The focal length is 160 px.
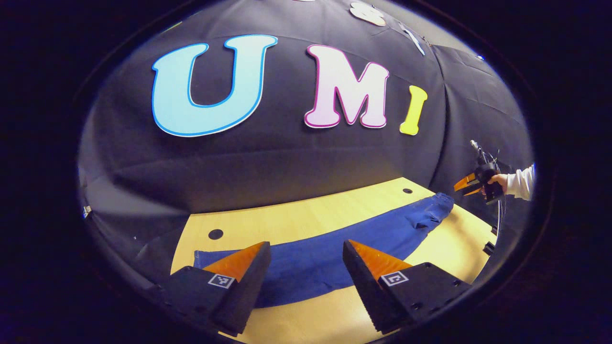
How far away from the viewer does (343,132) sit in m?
0.43

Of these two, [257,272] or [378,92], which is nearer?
[257,272]

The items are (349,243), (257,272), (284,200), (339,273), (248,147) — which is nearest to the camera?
(257,272)

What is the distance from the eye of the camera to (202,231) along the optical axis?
0.39 m

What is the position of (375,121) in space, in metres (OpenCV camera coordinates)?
(0.232, -0.200, 0.440)

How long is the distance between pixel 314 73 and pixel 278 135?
0.21 metres

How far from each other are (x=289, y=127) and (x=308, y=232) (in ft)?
1.10

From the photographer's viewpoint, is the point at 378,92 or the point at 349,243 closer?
the point at 349,243

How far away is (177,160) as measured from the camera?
0.30 m

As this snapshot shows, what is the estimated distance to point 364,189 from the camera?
634mm

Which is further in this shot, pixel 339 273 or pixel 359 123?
pixel 359 123

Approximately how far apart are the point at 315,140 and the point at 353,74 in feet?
0.83

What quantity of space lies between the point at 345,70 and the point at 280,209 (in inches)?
21.43

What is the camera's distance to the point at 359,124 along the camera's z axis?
434 mm

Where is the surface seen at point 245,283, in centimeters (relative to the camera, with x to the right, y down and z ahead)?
(-4.0, 8.2, 7.1)

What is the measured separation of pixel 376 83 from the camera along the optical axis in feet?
1.20

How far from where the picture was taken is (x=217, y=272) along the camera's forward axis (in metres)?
0.07

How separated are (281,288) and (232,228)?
274 mm

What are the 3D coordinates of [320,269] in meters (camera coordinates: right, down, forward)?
(0.034, 0.247, 0.290)

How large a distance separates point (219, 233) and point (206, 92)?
448mm

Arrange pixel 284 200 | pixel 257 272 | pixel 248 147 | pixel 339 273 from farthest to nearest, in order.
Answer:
pixel 284 200 > pixel 248 147 > pixel 339 273 > pixel 257 272

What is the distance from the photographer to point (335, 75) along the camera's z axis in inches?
12.66

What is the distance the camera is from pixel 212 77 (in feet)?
0.74
